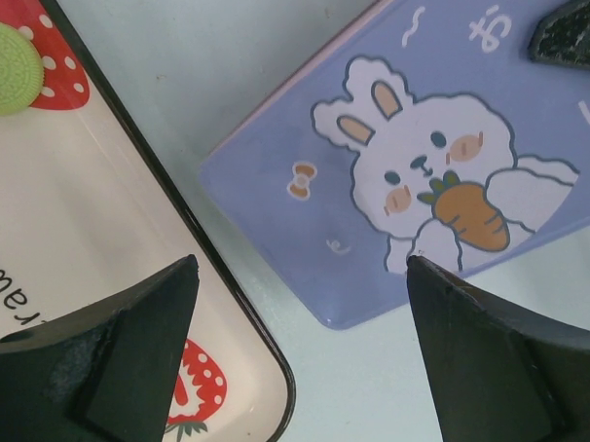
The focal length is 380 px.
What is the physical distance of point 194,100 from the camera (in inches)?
8.63

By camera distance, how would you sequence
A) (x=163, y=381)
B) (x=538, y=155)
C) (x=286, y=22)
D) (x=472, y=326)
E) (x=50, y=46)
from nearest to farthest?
(x=472, y=326) → (x=163, y=381) → (x=538, y=155) → (x=50, y=46) → (x=286, y=22)

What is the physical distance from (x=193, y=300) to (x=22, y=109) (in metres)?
0.139

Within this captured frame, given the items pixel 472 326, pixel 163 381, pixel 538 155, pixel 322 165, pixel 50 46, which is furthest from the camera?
pixel 50 46

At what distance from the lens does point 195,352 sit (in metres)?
0.233

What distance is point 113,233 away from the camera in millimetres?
214

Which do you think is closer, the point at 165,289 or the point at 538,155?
the point at 165,289

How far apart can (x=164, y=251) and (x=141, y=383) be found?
5.04 inches

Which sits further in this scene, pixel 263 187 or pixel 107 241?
pixel 107 241

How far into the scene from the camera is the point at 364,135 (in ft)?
0.514

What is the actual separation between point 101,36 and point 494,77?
195mm

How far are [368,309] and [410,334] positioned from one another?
9.6 centimetres

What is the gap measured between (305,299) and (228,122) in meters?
0.112

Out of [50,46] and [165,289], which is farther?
[50,46]

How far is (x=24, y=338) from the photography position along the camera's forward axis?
7.4cm

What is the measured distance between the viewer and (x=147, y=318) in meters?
0.104

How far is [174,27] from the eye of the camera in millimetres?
212

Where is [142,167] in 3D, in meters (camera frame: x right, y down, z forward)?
(-0.083, -0.029, 0.210)

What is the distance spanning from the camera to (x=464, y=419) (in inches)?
3.70

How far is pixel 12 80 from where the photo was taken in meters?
0.188

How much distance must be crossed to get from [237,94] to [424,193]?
0.415ft

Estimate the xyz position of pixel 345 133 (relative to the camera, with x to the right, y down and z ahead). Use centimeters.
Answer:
(2.1, -3.6, 15.8)

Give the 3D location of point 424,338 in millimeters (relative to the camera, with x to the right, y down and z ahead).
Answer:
(43, 39, 126)
